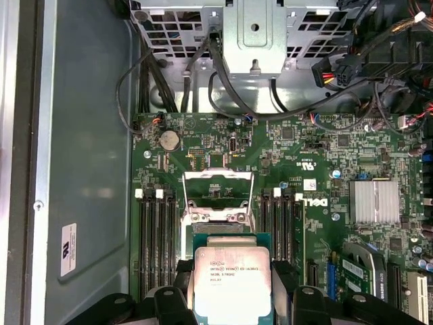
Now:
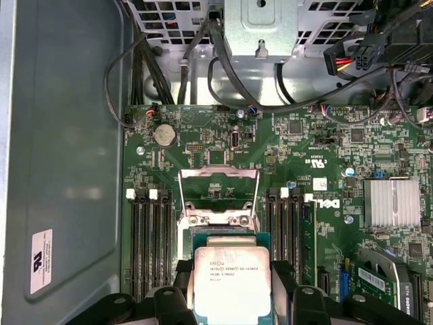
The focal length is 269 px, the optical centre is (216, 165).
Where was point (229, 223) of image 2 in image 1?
[227, 219]
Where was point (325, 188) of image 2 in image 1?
[314, 188]
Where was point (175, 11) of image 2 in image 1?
[179, 31]
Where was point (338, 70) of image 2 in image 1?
[325, 82]
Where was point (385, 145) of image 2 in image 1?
[369, 150]
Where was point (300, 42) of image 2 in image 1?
[292, 56]
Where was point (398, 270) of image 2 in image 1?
[374, 260]
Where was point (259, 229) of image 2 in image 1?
[254, 226]
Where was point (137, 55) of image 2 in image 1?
[143, 67]
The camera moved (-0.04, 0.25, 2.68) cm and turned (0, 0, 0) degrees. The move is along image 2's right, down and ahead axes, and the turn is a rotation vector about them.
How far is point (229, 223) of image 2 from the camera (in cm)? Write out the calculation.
In image 1: (227, 219)
Lens distortion: small
Corrected for the turn = (227, 219) rotated by (0, 0, 0) degrees = (227, 219)
Shift in y = 219 - 223 = -4 px, too small to triangulate
Estimated depth ≈ 24.3 cm
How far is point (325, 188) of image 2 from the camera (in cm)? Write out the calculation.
In image 1: (314, 188)
Lens distortion: small
Corrected for the turn = (314, 188) rotated by (0, 0, 0) degrees = (314, 188)
Shift in x = 314 - 325 = -11 px
Pixels from centre = 314 - 216 = 98 px
Depth = (focal length · move right - pixels from centre · move ahead) / shift = (269 · (-0.04) - 98 · 2.68) / (-11) = (-10.76 - 262.64) / (-11) = -273.4 / (-11) = 24.9 cm
